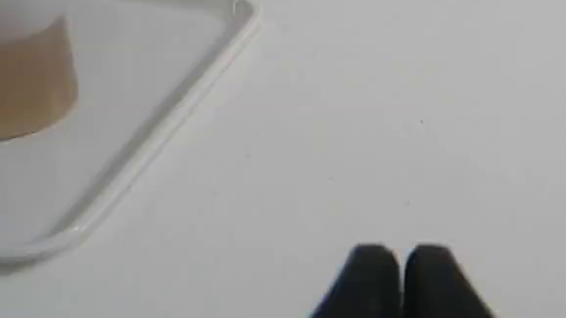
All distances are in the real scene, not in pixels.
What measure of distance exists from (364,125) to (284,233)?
0.329 feet

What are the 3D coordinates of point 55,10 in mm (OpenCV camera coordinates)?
(-112, -74, 452)

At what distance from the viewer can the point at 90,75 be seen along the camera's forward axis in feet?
1.692

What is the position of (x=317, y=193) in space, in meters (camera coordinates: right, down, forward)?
(0.017, 0.017, 0.430)

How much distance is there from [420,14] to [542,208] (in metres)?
0.214

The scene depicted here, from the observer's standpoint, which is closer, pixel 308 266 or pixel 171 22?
pixel 308 266

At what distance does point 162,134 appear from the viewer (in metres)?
0.464

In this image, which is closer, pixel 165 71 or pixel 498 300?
pixel 498 300

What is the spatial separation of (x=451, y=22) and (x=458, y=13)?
0.061 feet

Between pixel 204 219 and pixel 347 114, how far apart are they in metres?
0.116

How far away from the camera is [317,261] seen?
389 millimetres

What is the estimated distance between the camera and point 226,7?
58.7cm

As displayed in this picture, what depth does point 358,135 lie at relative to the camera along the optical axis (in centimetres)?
47.1

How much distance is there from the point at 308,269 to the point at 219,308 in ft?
0.143

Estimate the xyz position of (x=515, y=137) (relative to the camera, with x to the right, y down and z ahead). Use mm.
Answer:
(128, -12, 473)

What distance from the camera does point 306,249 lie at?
0.395 m

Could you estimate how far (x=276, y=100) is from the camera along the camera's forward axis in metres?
0.499

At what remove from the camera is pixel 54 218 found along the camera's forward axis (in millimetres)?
412

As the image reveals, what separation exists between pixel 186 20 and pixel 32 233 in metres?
0.217

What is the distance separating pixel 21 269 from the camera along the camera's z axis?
38.4cm
